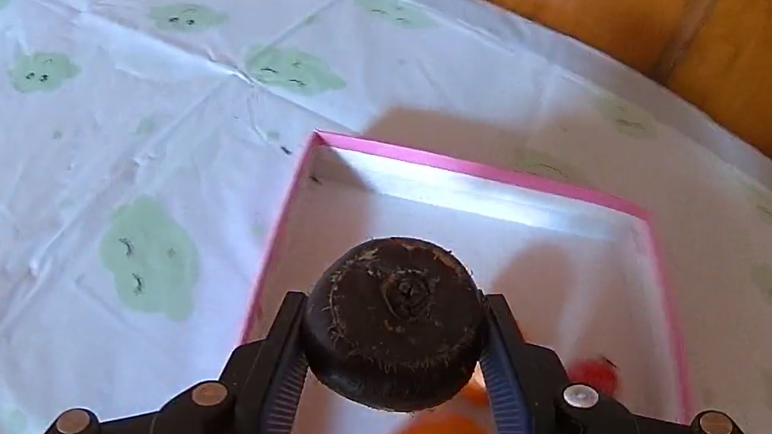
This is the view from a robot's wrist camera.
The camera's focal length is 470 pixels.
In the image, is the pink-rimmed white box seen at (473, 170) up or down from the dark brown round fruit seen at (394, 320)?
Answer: up
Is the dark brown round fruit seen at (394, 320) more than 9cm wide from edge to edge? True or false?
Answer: false
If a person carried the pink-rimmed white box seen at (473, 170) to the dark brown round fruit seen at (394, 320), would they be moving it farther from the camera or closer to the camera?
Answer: closer
